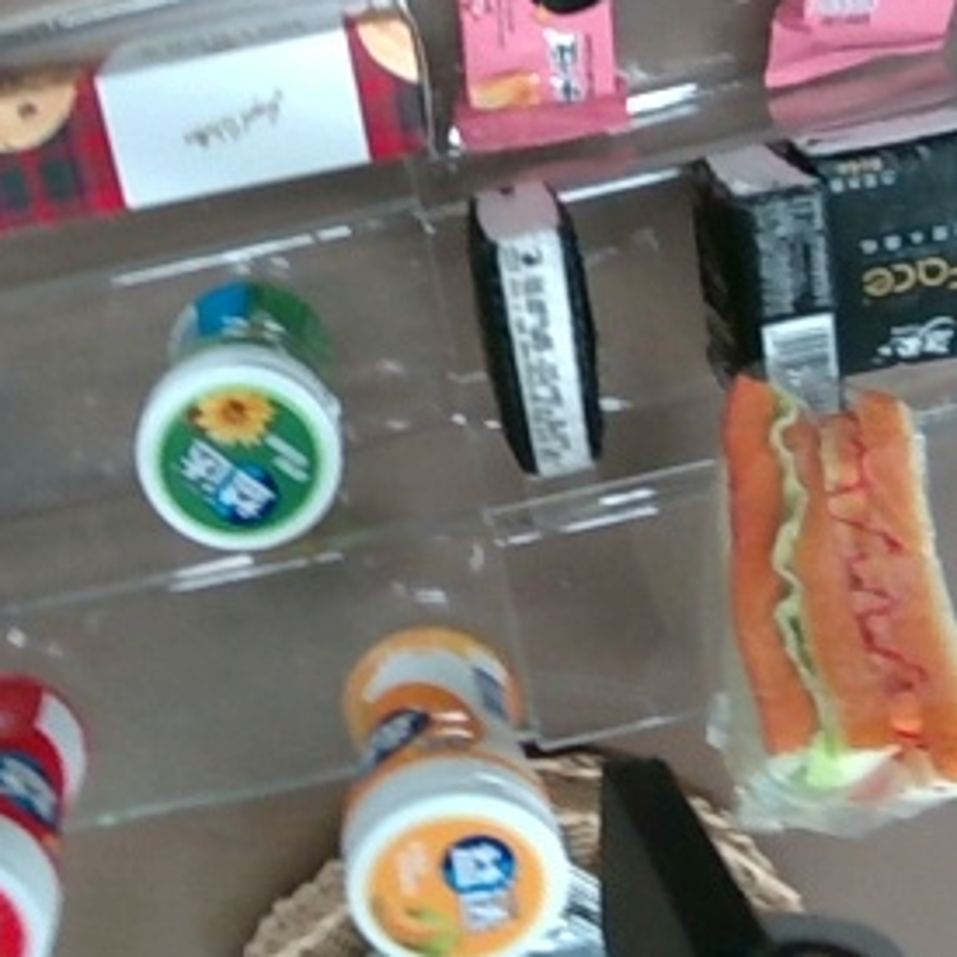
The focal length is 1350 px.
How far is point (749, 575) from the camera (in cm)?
32.8
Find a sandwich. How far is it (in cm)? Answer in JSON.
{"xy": [843, 628], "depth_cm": 31.0}
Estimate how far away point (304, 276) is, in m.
0.495
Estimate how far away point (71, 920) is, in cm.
60.8
